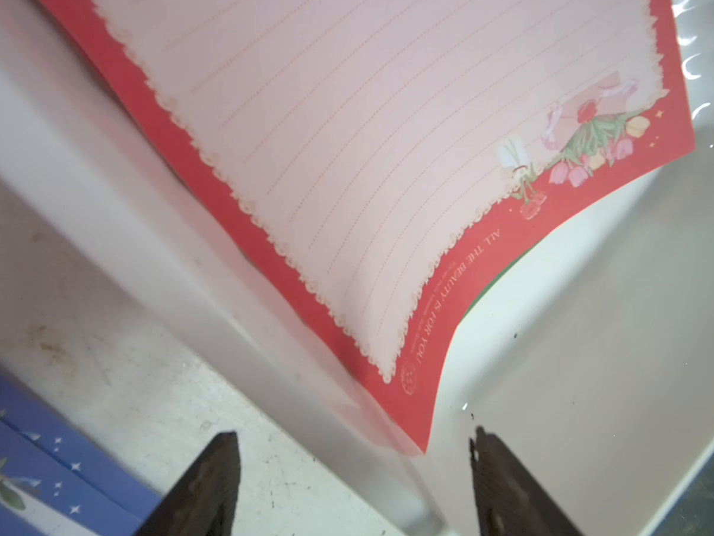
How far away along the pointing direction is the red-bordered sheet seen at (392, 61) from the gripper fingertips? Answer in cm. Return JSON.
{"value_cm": 7.7}
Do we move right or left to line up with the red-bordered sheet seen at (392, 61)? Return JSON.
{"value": "right"}
